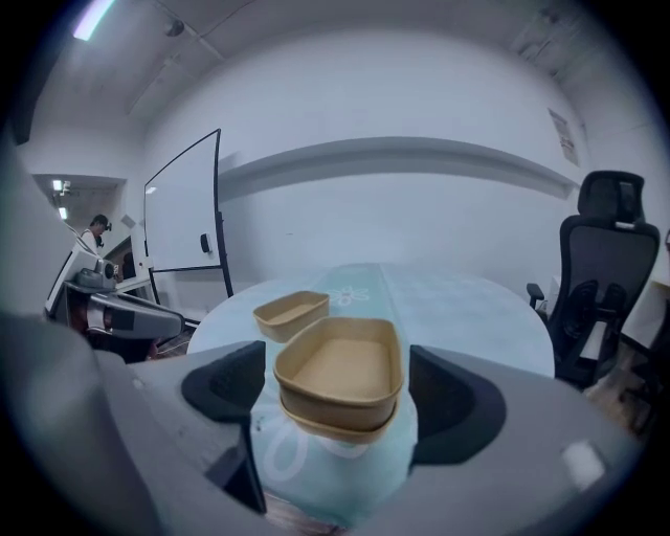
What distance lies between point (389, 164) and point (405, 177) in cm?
13.0

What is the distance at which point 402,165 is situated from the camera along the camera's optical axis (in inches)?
34.48

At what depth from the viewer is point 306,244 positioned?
1073 mm

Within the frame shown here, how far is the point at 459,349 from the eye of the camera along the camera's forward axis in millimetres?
205

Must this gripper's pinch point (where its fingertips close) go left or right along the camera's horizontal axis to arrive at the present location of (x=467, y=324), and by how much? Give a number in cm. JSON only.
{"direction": "right", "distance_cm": 28.1}

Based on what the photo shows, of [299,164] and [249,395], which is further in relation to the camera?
[299,164]

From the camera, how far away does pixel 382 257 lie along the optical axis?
1.01 m

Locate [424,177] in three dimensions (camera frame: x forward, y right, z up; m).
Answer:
(0.867, 0.570, 0.584)

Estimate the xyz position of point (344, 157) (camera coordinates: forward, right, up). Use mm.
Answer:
(920, 55, 726)

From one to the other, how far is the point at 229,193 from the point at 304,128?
792 mm

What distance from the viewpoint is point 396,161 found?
0.88 metres

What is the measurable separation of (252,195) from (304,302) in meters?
1.06

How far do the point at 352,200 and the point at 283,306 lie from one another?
826 millimetres

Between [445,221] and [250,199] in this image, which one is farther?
[250,199]

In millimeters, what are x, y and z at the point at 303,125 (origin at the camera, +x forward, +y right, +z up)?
(767, -207, 877)

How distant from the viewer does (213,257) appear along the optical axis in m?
0.83

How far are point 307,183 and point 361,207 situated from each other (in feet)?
1.33

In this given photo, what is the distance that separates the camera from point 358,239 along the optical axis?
1.01m

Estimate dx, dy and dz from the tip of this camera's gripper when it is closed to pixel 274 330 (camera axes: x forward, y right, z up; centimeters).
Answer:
(15.7, -10.5, -6.1)

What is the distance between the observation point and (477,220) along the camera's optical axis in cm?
85.2

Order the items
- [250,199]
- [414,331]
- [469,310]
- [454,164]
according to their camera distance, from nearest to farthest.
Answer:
1. [414,331]
2. [469,310]
3. [454,164]
4. [250,199]

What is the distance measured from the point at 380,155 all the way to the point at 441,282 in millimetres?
867

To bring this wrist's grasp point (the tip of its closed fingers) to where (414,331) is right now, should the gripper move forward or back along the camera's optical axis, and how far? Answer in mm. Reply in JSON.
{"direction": "forward", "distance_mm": 173}

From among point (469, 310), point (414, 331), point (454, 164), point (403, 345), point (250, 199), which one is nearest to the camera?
point (403, 345)

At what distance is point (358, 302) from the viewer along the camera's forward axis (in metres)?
0.45

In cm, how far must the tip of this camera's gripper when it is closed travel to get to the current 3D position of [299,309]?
32.1

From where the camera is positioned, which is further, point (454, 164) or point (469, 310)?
point (454, 164)
